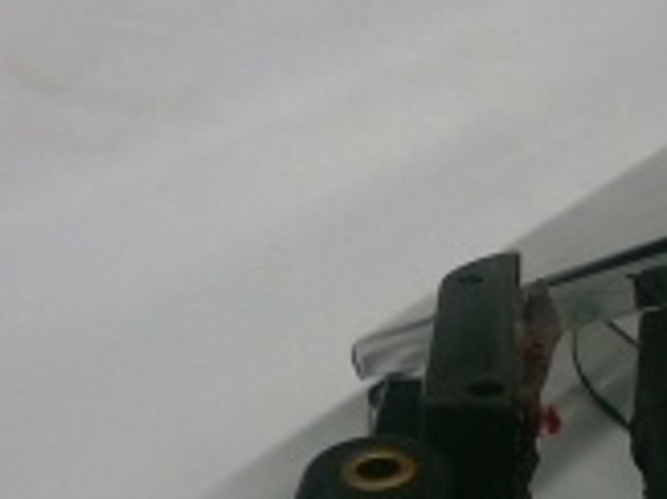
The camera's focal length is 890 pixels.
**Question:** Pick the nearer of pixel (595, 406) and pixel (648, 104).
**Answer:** Pixel (595, 406).

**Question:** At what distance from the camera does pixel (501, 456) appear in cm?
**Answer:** About 7.5 centimetres.

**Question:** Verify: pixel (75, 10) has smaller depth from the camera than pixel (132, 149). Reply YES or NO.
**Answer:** NO.

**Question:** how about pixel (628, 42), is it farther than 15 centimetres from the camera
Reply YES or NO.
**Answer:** YES.

